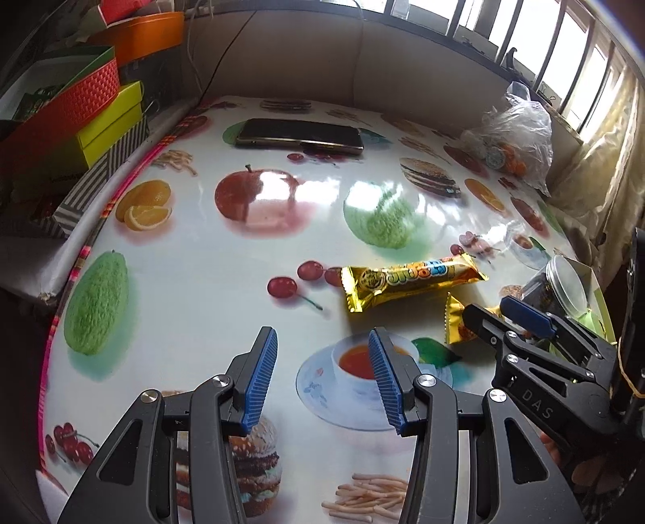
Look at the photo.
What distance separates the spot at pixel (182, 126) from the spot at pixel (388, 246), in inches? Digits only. 13.8
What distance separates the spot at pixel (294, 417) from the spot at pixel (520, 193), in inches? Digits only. 21.2
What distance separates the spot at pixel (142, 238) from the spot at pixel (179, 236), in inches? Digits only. 1.5
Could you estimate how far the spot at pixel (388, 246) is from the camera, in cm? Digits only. 20.9
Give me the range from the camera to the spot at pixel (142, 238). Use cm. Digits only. 17.3
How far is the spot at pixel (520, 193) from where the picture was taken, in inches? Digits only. 14.2
